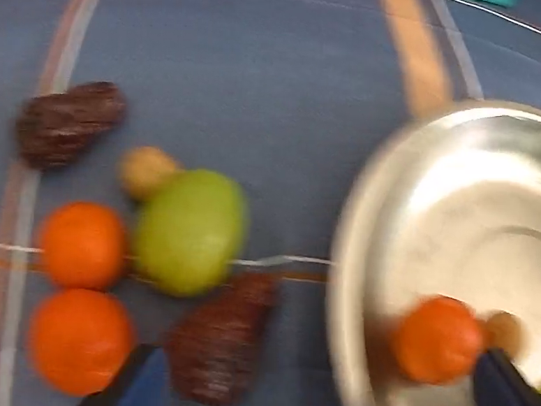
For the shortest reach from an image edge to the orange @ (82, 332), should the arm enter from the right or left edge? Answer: left
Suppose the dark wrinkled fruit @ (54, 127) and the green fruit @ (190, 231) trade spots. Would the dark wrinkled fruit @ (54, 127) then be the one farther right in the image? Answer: yes
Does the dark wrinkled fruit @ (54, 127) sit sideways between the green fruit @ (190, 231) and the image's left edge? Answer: yes
